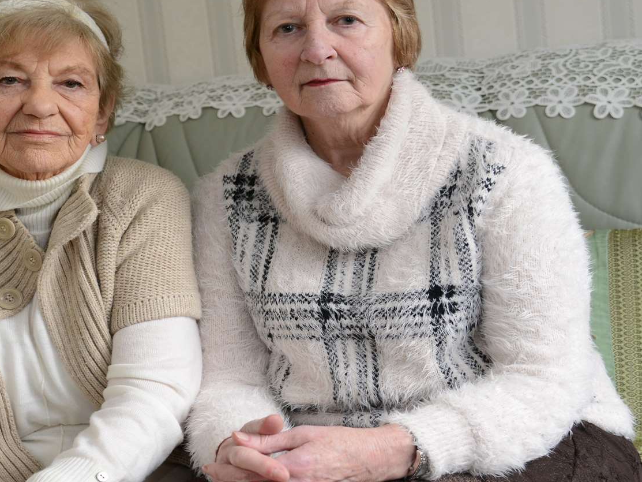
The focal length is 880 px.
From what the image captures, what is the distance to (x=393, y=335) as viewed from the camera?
50.4 inches

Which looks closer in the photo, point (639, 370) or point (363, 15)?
point (363, 15)

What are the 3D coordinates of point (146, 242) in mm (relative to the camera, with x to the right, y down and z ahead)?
(-266, 2, 1336)

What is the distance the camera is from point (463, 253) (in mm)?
1261

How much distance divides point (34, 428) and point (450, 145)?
2.52 feet

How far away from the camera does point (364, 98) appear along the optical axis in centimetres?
132

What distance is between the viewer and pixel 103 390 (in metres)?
1.32

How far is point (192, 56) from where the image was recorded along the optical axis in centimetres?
226

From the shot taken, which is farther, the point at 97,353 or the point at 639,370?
the point at 639,370

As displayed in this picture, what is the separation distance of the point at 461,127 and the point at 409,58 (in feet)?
0.56

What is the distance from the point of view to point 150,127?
6.31 ft

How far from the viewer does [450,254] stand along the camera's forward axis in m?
1.27

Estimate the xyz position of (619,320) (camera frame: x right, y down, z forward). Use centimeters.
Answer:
(51, 14, 156)

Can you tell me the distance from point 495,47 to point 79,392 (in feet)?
4.19

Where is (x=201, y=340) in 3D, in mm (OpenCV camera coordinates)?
(-190, 158, 1393)

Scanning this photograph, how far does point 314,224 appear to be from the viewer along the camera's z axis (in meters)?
1.31

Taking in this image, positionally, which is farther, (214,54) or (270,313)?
(214,54)

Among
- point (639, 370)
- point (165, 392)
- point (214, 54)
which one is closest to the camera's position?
point (165, 392)

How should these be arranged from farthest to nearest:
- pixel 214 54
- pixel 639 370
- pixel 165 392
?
pixel 214 54 > pixel 639 370 > pixel 165 392

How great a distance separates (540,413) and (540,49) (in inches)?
37.6

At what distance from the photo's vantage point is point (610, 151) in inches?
66.8

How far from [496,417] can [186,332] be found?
1.54ft

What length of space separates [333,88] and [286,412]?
506 millimetres
